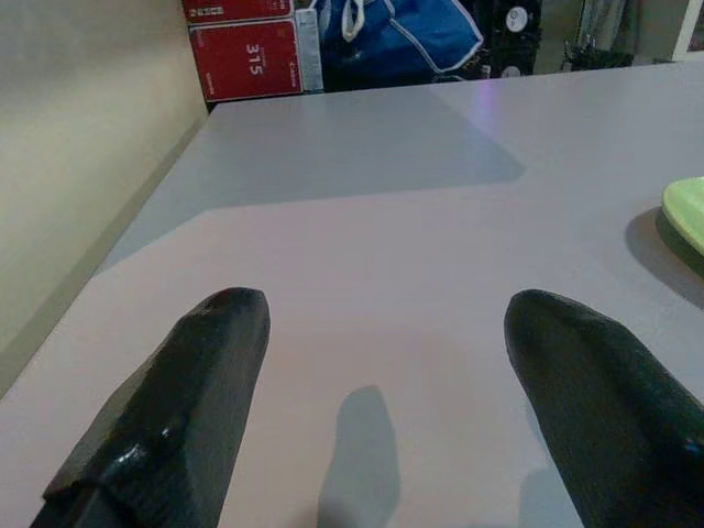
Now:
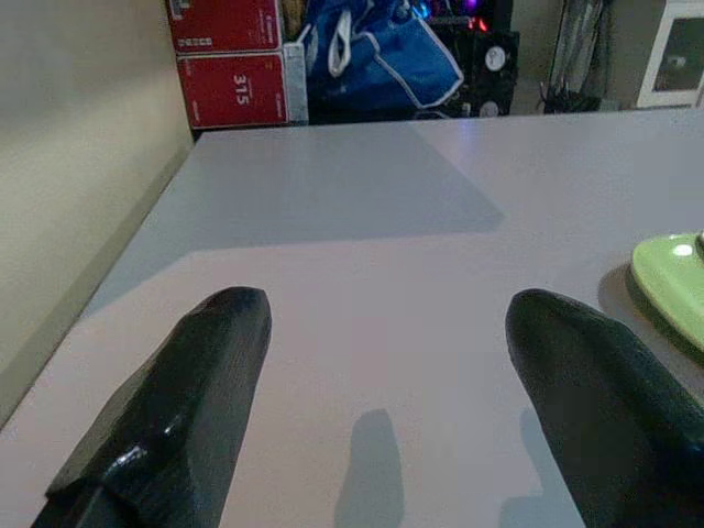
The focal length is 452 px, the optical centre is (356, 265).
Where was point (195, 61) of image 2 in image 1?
[207, 31]
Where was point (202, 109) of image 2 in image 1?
[216, 81]
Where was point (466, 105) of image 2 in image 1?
[487, 67]
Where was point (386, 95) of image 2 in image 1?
[402, 60]
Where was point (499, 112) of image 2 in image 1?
[522, 74]
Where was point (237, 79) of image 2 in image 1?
[249, 49]
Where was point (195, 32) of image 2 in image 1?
[206, 2]
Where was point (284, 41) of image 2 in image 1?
[296, 7]
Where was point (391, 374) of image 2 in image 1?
[407, 322]
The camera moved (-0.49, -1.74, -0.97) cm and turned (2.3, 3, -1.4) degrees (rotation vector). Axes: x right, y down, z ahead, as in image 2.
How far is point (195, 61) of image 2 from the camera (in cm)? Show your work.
Same point in image 1: (207, 31)
Lens distortion: small
Corrected for the turn = (207, 31) rotated by (-2.3, -3, 1.4) degrees = (189, 46)
Shift in y = 46 − 61 = -15 px
Pixels from centre = 46 − 265 = -219 px
Depth = (focal length × move down − pixels from centre × move ahead) / shift = (452 × (-1.74) − (-219) × (-0.97)) / (-15) = (-786.48 − 212.43) / (-15) = -998.91 / (-15) = 66.6 cm
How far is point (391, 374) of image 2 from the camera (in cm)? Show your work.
Same point in image 1: (407, 322)
Lens distortion: small
Corrected for the turn = (407, 322) rotated by (-2.3, -3, 1.4) degrees = (382, 341)
Shift in y = 341 − 374 = -33 px
Pixels from centre = 341 − 265 = 76 px
Depth = (focal length × move down − pixels from centre × move ahead) / shift = (452 × (-1.74) − 76 × (-0.97)) / (-33) = (-786.48 − (-73.72)) / (-33) = -712.76 / (-33) = 21.6 cm
